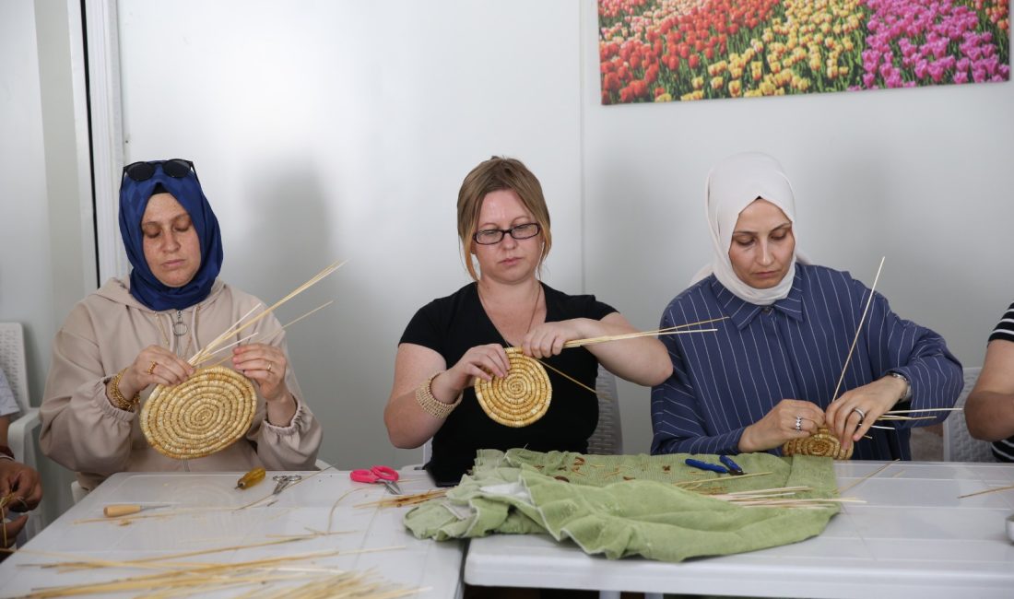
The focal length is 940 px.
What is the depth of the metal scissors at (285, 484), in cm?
204.3
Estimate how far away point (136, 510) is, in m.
1.85
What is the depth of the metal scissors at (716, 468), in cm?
199.9
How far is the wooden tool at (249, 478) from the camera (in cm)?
202.3
